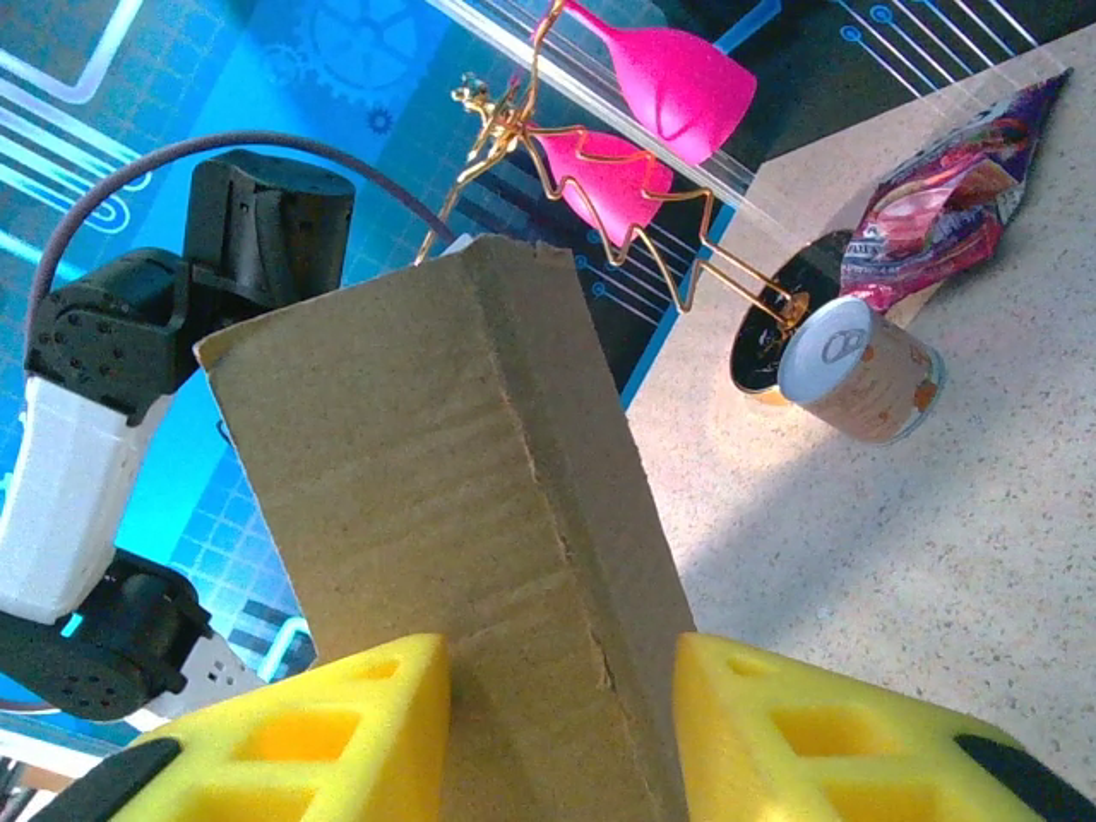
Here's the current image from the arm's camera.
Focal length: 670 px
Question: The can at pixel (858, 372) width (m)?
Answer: Approx. 0.093 meters

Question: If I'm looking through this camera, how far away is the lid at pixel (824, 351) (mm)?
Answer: Approx. 415 millimeters

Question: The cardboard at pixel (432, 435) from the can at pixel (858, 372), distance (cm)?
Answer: Approx. 35.3 centimeters

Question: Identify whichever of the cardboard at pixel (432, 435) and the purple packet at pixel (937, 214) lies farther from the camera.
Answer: The purple packet

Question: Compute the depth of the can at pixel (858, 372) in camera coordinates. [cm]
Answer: Approx. 38.5 centimeters

